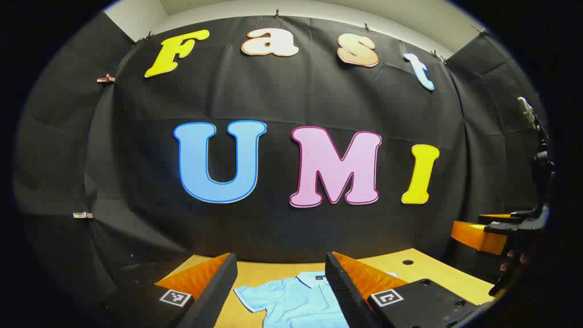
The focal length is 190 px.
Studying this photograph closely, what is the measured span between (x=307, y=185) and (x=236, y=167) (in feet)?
0.81

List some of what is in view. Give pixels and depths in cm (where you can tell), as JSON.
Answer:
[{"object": "shirt", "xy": [305, 320]}, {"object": "table", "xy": [418, 269], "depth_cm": 48.8}]

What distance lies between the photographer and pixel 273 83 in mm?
613

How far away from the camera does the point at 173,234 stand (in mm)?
580

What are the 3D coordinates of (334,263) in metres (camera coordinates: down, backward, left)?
(0.086, -0.120, -0.034)

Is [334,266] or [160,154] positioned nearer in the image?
[334,266]

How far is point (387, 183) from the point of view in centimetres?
65.2

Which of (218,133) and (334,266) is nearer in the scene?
(334,266)

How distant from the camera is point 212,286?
0.08 metres

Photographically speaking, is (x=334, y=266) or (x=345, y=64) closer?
(x=334, y=266)

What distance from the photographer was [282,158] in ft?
2.00

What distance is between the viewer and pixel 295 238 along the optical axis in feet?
2.10

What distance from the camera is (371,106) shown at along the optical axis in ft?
2.12

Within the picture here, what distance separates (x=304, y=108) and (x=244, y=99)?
21.5cm

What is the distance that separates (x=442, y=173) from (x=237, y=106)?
3.200 ft

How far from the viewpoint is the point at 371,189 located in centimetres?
64.2

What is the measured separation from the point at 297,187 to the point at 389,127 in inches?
17.93

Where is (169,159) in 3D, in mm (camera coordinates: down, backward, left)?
(-26, -557, 439)
